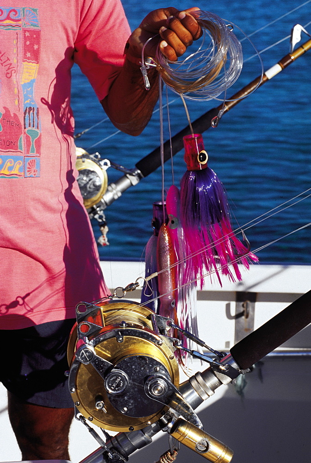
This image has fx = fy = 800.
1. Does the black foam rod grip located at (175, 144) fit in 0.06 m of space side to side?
yes
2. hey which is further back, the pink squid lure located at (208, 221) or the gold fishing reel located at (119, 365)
the pink squid lure
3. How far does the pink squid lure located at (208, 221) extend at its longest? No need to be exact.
0.3 m
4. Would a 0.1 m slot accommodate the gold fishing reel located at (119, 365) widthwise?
no
